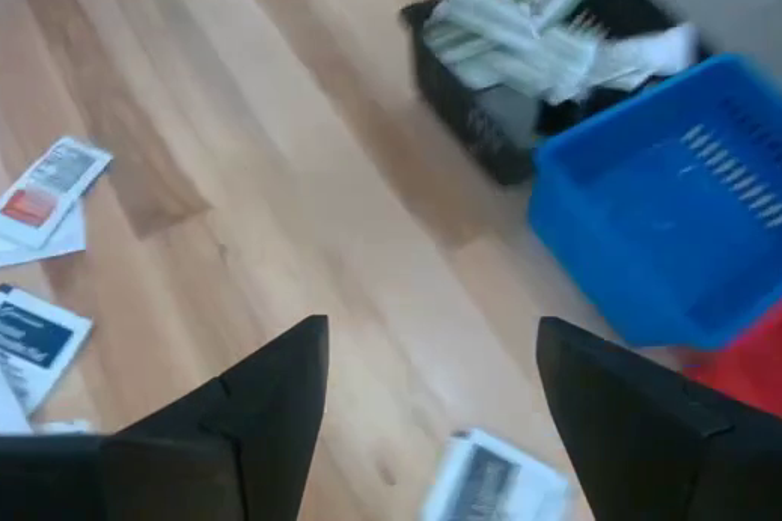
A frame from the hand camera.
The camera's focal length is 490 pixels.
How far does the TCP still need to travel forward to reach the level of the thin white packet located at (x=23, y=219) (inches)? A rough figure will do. 5 inches along the approach axis.
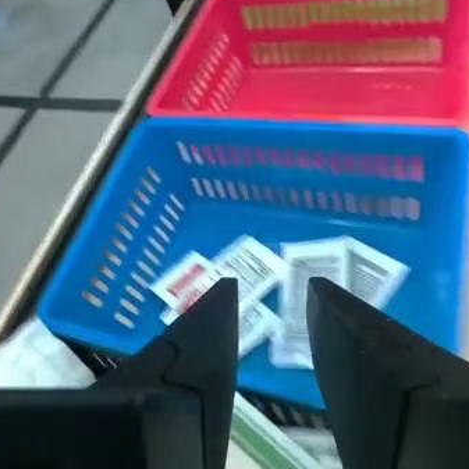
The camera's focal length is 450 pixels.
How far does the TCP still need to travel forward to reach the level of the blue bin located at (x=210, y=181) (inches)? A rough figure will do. 6 inches along the approach axis.
